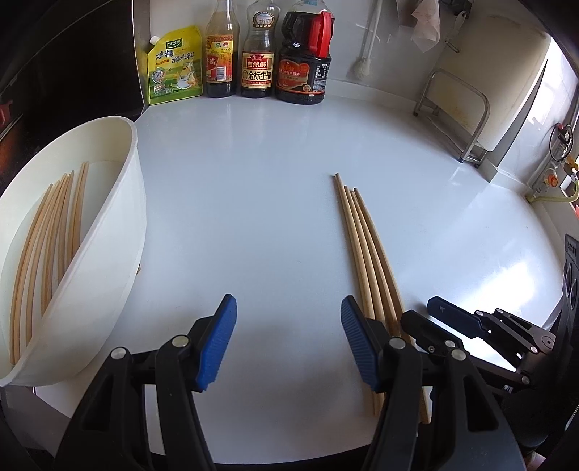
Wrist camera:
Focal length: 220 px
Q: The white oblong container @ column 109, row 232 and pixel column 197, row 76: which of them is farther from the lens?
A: pixel column 197, row 76
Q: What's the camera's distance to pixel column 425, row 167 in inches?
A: ~11.7 inches
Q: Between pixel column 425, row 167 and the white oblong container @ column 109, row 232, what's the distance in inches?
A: ~15.8 inches
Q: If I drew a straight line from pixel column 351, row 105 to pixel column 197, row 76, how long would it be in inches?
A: ~13.2 inches
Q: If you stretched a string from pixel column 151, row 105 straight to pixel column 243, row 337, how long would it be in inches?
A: ~19.7 inches
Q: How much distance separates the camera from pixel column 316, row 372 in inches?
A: ~5.1 inches
